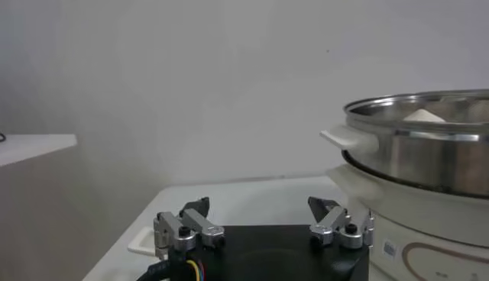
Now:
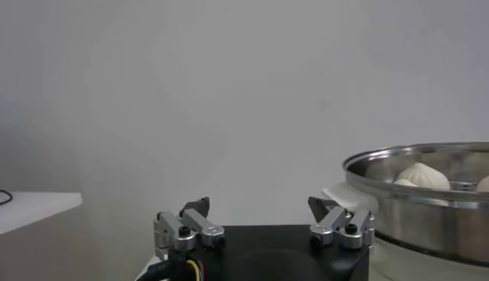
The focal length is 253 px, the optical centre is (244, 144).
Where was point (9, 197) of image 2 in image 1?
[2, 137]
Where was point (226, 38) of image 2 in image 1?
out of view
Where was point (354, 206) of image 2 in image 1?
[352, 144]
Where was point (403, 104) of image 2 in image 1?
[412, 55]
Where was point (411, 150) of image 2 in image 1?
[415, 98]
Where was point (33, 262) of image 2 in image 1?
[37, 206]
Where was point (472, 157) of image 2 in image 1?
[478, 106]
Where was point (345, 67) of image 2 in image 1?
[354, 11]
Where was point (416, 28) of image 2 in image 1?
out of view
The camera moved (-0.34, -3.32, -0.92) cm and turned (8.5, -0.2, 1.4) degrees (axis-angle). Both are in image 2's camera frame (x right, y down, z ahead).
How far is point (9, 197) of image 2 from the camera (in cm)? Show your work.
Match in image 1: (2, 137)
Lens distortion: small
With the camera's turn undone = (2, 137) rotated by (-8.5, 0.2, -1.4) degrees = (2, 181)
Disparity in y = 181 − 197 = -16 px
Pixels from centre = 181 − 144 = 37 px
Depth = (focal length × move down − pixels from centre × move ahead) ÷ disparity = (253 × (-3.32) − 37 × (-0.92)) ÷ (-16) = (-839.96 − (-34.04)) ÷ (-16) = -805.92 ÷ (-16) = 50.4 cm
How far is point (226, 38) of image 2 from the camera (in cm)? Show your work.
Match in image 1: out of view, so can't triangulate
Depth by eye ≈ 65.2 cm
